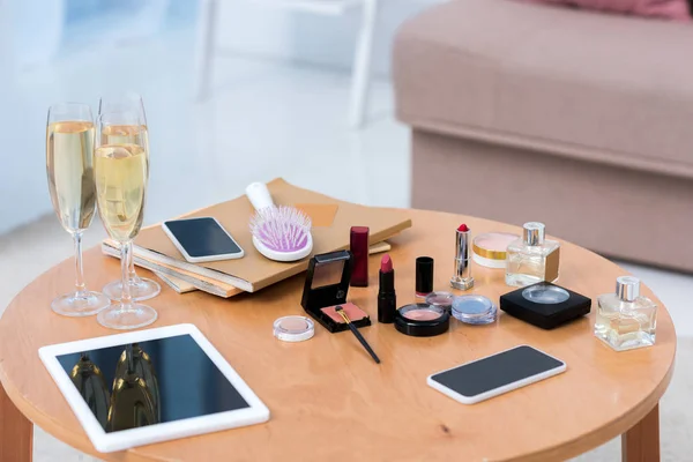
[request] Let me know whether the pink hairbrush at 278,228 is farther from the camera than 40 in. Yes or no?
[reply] Yes
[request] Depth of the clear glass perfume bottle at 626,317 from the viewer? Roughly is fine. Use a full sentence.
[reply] The clear glass perfume bottle at 626,317 sits 175 cm from the camera.
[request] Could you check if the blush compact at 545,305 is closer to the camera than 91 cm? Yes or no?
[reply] No
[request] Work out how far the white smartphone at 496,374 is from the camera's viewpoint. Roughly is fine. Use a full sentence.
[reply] Relative to the camera, the white smartphone at 496,374 sits at a depth of 168 cm.
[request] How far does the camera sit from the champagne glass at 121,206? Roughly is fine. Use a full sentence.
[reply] The camera sees the champagne glass at 121,206 at a depth of 173 cm.
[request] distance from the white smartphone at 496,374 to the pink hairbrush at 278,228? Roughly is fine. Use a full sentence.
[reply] The distance of the white smartphone at 496,374 from the pink hairbrush at 278,228 is about 36 cm.
